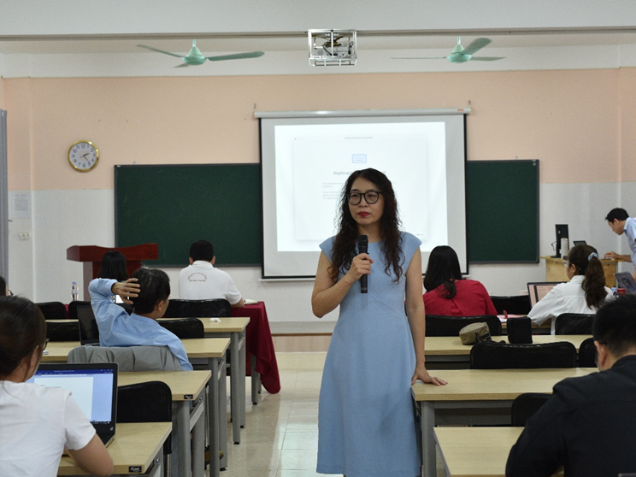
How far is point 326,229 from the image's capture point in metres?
7.84

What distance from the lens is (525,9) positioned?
439cm

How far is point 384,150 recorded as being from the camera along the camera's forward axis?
7.76 metres

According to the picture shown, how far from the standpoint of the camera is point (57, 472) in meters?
1.73

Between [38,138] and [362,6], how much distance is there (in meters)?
4.90

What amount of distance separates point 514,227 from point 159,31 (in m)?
4.90

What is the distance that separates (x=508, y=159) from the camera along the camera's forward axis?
7.76 metres

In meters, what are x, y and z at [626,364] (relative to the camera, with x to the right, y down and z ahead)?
(0.67, 0.27, 1.43)

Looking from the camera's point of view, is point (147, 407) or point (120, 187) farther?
point (120, 187)

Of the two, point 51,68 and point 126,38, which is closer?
point 126,38

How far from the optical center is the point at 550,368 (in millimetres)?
2812

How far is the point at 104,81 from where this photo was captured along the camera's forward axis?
25.4 feet

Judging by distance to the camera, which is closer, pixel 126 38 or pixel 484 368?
pixel 484 368

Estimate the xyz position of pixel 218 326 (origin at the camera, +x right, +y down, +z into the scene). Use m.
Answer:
(-0.62, 0.55, 4.14)

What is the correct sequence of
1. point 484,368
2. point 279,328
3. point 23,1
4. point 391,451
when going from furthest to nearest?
1. point 279,328
2. point 23,1
3. point 484,368
4. point 391,451

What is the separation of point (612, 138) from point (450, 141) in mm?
1912

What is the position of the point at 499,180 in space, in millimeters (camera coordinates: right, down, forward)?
(2122, -674, 7760)

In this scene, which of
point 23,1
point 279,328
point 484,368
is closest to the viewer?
point 484,368

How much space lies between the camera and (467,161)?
305 inches

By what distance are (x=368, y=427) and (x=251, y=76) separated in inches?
239

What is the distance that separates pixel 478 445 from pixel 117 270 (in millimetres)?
3104

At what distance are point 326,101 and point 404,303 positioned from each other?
5.62 m

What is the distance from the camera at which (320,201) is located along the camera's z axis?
25.6ft
